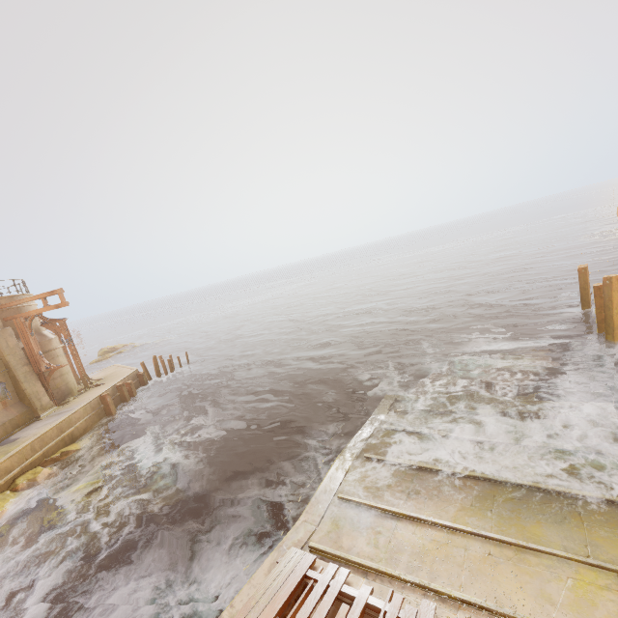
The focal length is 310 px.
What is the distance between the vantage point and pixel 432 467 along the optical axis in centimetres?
831

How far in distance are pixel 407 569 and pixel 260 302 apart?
219 ft

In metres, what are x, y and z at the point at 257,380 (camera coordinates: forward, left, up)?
(21.23, 3.55, -4.94)

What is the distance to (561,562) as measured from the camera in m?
5.37

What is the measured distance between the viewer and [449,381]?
1312 cm

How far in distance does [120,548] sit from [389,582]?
8.12m

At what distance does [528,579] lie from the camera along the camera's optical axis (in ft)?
17.2

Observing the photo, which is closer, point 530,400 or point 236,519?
point 236,519

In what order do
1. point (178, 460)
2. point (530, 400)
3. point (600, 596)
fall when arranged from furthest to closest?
point (178, 460)
point (530, 400)
point (600, 596)

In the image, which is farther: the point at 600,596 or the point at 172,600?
the point at 172,600

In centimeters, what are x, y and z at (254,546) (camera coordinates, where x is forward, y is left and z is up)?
(830, 147, -637)

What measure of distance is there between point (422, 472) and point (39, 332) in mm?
22900

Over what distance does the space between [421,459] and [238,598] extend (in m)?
5.59

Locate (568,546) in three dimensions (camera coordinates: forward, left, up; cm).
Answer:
(563, -472, -432)

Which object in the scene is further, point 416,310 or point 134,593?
point 416,310

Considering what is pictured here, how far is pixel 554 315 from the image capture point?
1903 cm

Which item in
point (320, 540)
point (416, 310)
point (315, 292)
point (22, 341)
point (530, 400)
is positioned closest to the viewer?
point (320, 540)

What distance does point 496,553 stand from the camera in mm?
5785

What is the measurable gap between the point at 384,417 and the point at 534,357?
7756 millimetres

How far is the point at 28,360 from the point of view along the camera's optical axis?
702 inches

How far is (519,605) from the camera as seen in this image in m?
4.91

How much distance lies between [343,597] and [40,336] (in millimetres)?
22095

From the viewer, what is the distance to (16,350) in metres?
17.2
